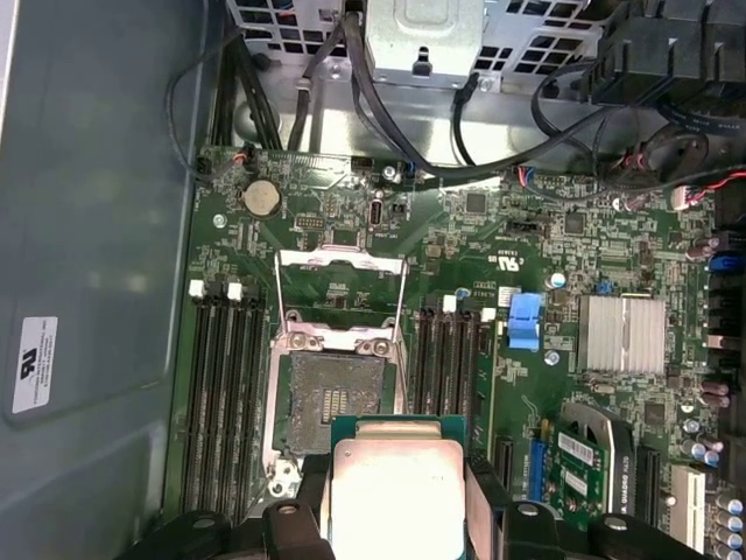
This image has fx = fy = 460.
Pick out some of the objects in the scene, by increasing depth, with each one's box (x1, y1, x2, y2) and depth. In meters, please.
black cable: [343, 13, 612, 190]; 0.200 m
black cable: [656, 102, 746, 136]; 0.216 m
black memory slot: [635, 446, 661, 527]; 0.250 m
silver heatsink: [578, 295, 666, 374]; 0.253 m
black memory slot: [198, 303, 228, 511]; 0.254 m
black memory slot: [217, 307, 246, 512]; 0.255 m
black memory slot: [181, 302, 211, 511]; 0.255 m
black memory slot: [458, 312, 480, 436]; 0.256 m
black memory slot: [231, 301, 263, 524]; 0.256 m
black cable: [164, 29, 241, 182]; 0.257 m
black memory slot: [431, 312, 452, 415]; 0.257 m
black cable: [530, 61, 596, 164]; 0.258 m
black memory slot: [413, 309, 432, 414]; 0.258 m
green motherboard: [164, 152, 713, 519]; 0.265 m
black cable: [451, 72, 479, 166]; 0.274 m
black cable: [233, 42, 282, 149]; 0.277 m
black cable: [227, 42, 274, 149]; 0.278 m
black cable: [288, 23, 343, 152]; 0.285 m

